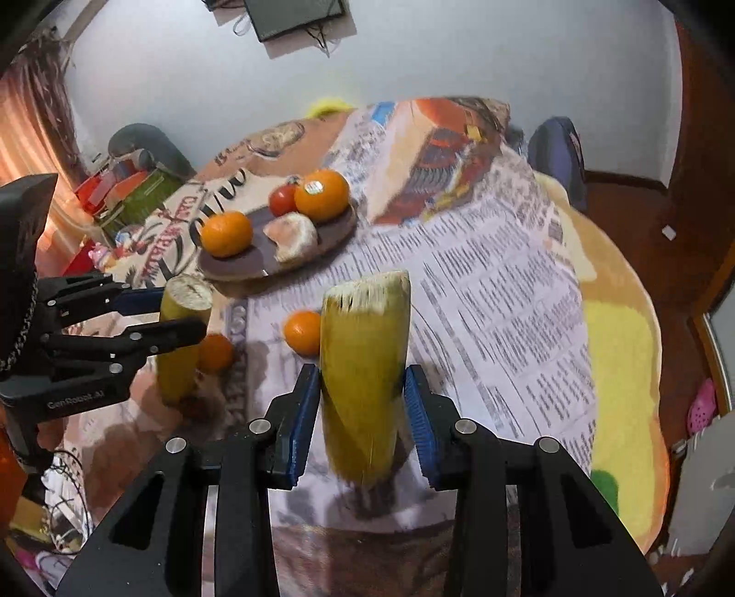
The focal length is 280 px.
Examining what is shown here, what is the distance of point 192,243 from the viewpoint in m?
0.385

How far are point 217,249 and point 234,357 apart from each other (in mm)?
140

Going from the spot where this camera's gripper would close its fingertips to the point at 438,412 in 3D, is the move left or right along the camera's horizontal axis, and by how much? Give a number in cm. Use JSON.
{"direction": "right", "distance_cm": 2.5}

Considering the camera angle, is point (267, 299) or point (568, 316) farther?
point (267, 299)

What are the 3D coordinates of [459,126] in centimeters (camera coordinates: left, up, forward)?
(-16.8, 29.9, 38.9)

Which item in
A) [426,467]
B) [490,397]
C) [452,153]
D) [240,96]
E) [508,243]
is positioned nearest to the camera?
[426,467]

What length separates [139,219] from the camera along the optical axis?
1.136m

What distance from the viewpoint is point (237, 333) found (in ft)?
0.806

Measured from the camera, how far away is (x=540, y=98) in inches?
34.24

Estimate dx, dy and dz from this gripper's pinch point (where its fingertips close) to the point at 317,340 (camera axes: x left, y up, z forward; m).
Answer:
(0.032, 0.010, 0.075)

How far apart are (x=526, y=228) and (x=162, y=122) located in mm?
1839

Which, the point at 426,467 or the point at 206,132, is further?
the point at 206,132

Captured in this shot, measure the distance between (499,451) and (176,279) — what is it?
196mm

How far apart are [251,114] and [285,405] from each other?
1.521 meters

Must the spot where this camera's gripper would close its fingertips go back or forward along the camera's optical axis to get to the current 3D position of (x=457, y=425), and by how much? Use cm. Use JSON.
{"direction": "back", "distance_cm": 5.2}

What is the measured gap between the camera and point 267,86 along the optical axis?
3.312 ft

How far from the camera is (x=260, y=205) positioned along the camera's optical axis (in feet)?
1.378

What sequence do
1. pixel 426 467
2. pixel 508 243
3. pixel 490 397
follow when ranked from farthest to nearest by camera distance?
1. pixel 508 243
2. pixel 490 397
3. pixel 426 467

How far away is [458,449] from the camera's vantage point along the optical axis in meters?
0.071

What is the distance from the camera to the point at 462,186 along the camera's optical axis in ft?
1.005

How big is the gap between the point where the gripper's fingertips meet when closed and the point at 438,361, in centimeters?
7.5

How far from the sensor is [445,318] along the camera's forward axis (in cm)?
20.5

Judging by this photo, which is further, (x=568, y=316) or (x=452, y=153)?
(x=452, y=153)

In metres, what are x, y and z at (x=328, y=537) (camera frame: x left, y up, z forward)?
(0.018, -0.138, 0.125)

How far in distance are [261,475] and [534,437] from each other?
0.148m

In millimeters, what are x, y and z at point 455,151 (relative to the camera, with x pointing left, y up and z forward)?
(-142, 224, 356)

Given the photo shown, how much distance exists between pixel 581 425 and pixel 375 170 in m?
0.387
